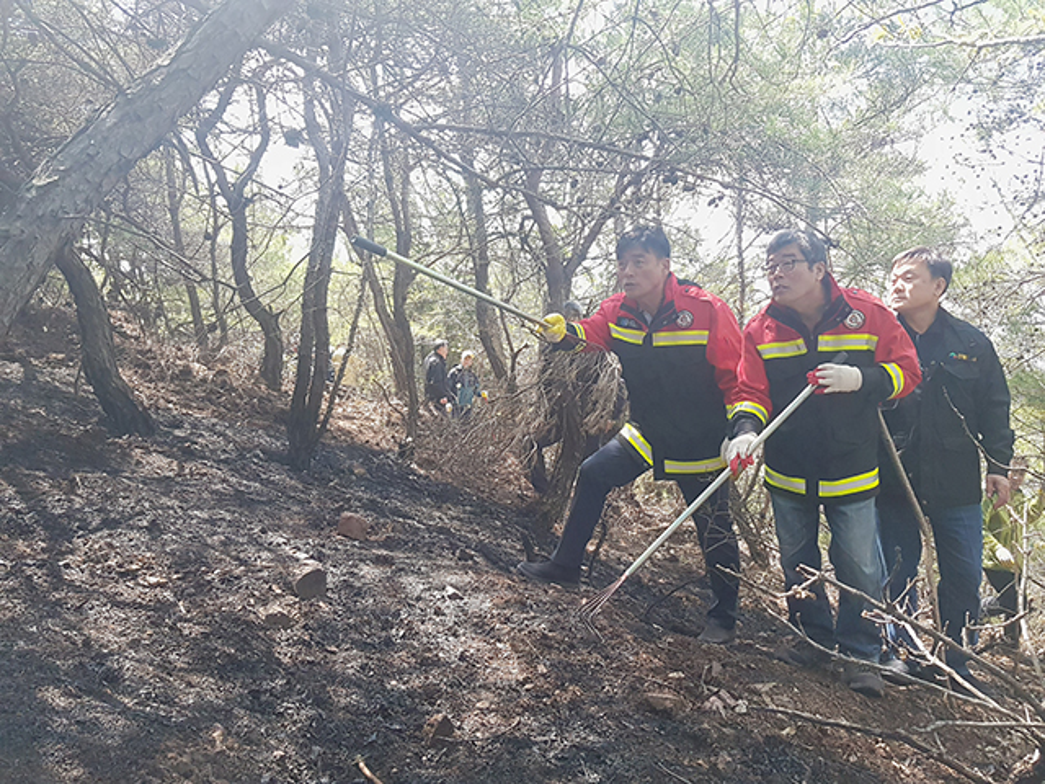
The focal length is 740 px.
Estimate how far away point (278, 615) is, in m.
2.594
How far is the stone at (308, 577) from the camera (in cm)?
286.3
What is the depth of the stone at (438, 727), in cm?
202.5
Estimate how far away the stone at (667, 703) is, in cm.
227.0
